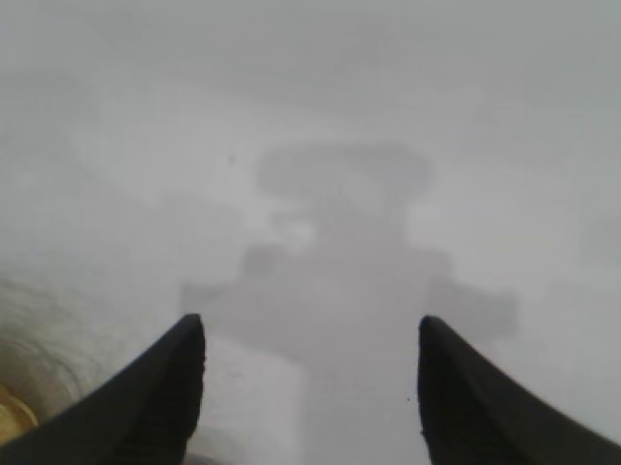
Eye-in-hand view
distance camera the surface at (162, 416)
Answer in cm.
It's about 9 centimeters away.
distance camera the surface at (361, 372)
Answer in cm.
It's about 26 centimeters away.
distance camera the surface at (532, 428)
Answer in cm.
It's about 8 centimeters away.
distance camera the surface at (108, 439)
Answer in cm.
It's about 7 centimeters away.
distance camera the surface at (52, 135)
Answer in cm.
It's about 27 centimeters away.
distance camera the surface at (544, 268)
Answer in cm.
It's about 25 centimeters away.
